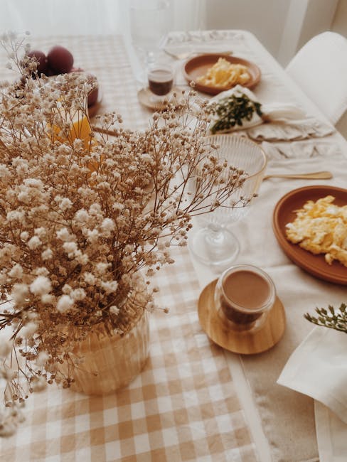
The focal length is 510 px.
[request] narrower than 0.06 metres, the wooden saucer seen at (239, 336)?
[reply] No.
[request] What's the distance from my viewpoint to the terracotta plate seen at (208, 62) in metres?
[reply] About 1.39 metres.
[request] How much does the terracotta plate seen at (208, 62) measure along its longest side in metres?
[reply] About 0.21 metres.
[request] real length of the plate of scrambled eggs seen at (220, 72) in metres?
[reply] About 0.20 metres.
